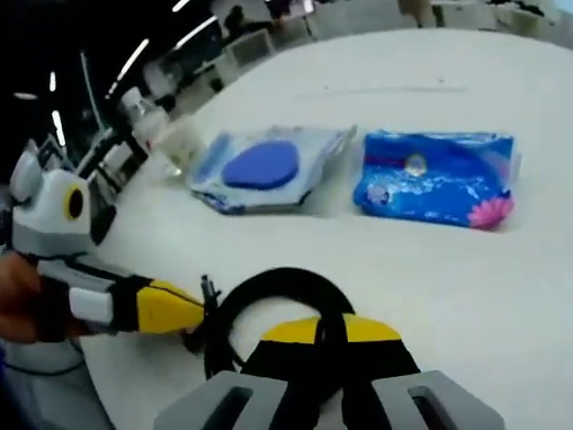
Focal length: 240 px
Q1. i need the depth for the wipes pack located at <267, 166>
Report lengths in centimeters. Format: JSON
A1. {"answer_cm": 25.4}

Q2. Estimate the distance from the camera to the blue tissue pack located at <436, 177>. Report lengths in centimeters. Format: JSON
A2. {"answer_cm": 15.6}

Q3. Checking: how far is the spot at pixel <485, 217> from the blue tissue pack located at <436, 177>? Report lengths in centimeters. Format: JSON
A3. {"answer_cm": 5.2}

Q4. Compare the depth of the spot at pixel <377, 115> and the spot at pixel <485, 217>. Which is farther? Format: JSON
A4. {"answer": "spot at pixel <377, 115>"}

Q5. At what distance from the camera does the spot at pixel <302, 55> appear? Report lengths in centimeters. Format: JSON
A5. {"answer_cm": 69.1}

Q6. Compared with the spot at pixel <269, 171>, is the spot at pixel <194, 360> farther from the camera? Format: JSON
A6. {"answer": false}

